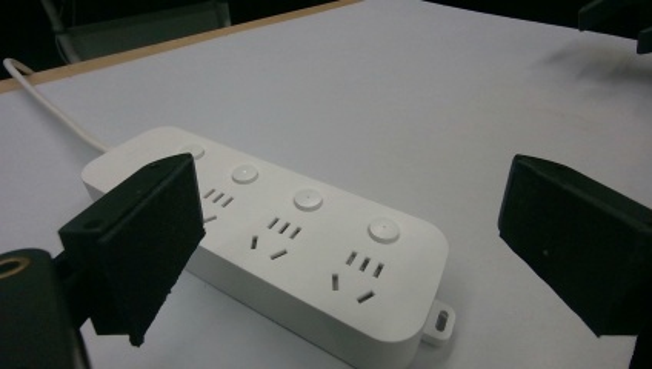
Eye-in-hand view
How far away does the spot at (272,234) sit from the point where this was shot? 157mm
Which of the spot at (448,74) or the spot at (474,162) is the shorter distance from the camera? The spot at (474,162)
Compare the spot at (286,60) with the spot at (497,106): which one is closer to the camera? The spot at (497,106)
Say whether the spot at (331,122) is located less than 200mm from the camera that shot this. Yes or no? No
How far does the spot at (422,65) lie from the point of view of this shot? 417mm
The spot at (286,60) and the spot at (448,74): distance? 198mm
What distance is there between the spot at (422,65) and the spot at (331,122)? 187mm
